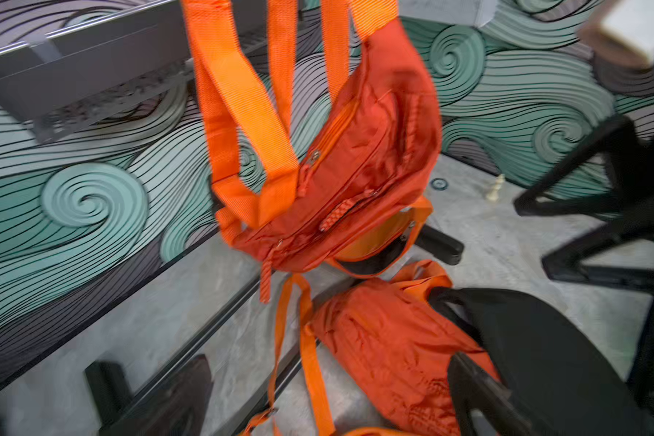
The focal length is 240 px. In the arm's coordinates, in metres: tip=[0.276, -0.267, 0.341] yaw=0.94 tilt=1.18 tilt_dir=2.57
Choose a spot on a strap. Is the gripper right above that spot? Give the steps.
Strap: pixel (234, 102)
Going straight down, the gripper lands at: (362, 423)
Error right in the image ≈ -0.075 m
Error up in the image ≈ 0.178 m
Image right, in the arm's axes = (cos(yaw), sin(yaw)) = (cos(0.94), sin(0.94)) = (0.590, 0.808)
Image up, in the arm's axes = (-sin(yaw), cos(yaw)) = (-0.808, 0.590)
Move = error right · image right + error up · image up = -0.075 · (0.590, 0.808) + 0.178 · (-0.808, 0.590) = (-0.188, 0.044) m
Target = tip + move = (0.276, -0.267) + (-0.188, 0.044) = (0.088, -0.223) m
Distance to move = √((-0.188)² + 0.044²) = 0.193 m
Lined up (within 0.02 m)? 0.193 ≥ 0.02, so no
